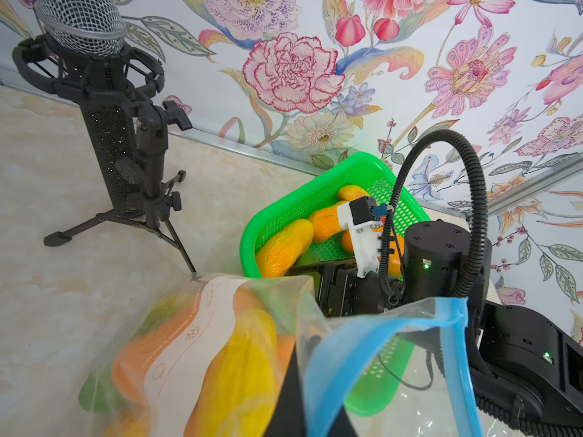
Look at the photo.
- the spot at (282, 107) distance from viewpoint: 43.9 cm
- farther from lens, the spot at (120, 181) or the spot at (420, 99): The spot at (420, 99)
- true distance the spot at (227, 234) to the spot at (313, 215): 14.5 cm
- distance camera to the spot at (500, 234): 74.1 cm
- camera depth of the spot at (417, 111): 45.4 cm
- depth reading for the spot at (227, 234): 39.4 cm
